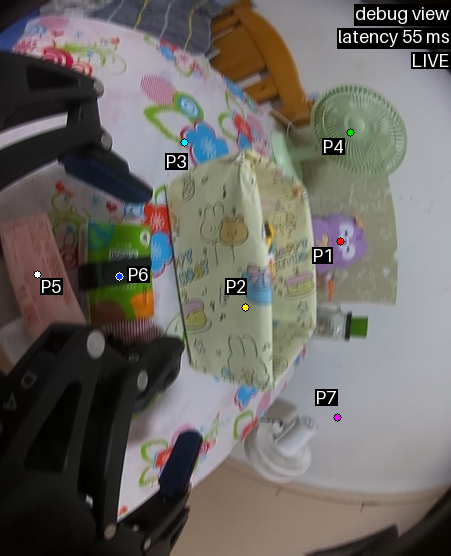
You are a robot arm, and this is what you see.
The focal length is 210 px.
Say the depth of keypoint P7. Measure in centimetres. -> 59.8 cm
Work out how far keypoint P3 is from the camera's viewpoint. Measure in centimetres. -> 21.4 cm
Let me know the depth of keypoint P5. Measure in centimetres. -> 10.2 cm
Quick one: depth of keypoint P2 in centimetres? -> 15.6 cm
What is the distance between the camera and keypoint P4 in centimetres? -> 26.6 cm
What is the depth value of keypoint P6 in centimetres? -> 13.7 cm
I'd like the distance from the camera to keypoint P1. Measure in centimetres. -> 44.3 cm
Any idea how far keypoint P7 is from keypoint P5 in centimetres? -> 96.0 cm
